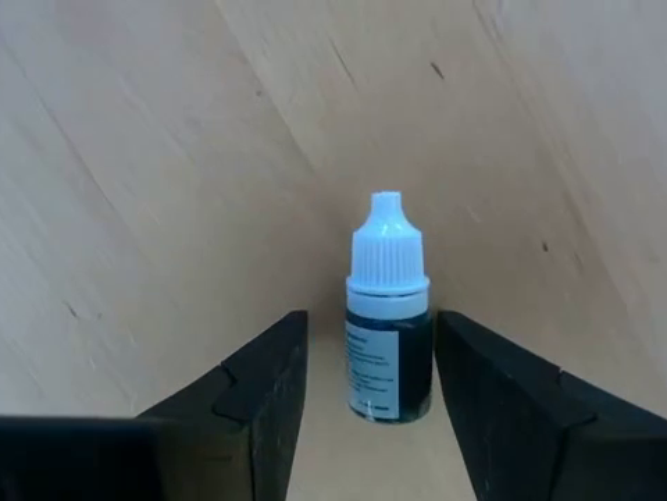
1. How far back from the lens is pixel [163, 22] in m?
Approx. 0.094 metres
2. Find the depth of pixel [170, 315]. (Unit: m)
Approx. 0.106 metres
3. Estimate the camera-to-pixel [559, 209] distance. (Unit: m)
Approx. 0.098 metres
